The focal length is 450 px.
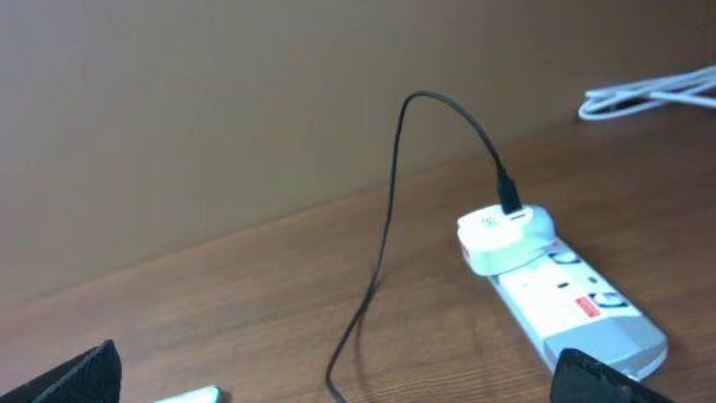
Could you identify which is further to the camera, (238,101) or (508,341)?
(238,101)

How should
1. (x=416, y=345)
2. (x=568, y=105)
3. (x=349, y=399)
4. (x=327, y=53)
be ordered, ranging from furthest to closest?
(x=568, y=105) > (x=327, y=53) > (x=416, y=345) > (x=349, y=399)

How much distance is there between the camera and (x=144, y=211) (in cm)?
62.5

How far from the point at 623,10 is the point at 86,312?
777mm

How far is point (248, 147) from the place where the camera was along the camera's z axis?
59.5 centimetres

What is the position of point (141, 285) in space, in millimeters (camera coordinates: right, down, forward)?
(-292, 114, 589)

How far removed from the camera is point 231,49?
1.779ft

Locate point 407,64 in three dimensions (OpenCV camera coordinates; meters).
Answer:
(0.061, -0.170, 0.563)

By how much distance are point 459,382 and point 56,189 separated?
591mm

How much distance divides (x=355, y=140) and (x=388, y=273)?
0.738 feet

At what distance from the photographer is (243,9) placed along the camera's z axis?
1.721 feet

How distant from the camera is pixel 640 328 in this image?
0.899 feet

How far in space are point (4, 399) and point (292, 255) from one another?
468mm

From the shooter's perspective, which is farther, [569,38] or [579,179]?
[569,38]

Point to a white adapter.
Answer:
(504, 234)

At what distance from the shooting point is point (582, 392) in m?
0.085

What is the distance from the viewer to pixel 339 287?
0.444m

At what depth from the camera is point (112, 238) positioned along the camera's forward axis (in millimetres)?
641
